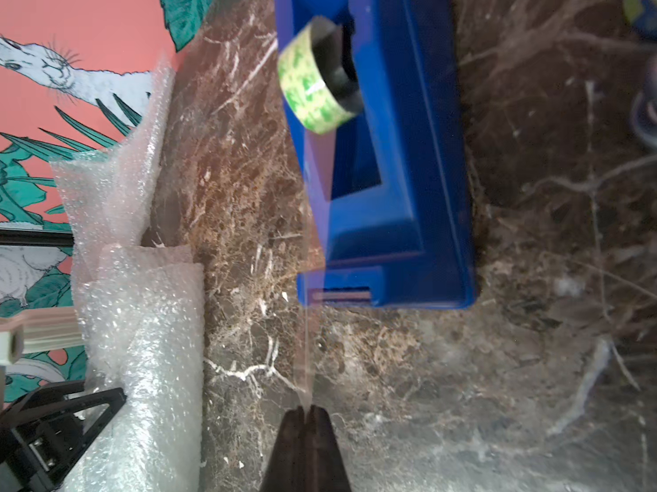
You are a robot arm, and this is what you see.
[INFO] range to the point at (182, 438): 28.7 cm
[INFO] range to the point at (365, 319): 18.3 cm
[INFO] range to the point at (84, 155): 52.1 cm
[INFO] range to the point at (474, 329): 14.5 cm
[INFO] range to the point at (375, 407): 17.6 cm
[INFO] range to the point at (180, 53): 41.6 cm
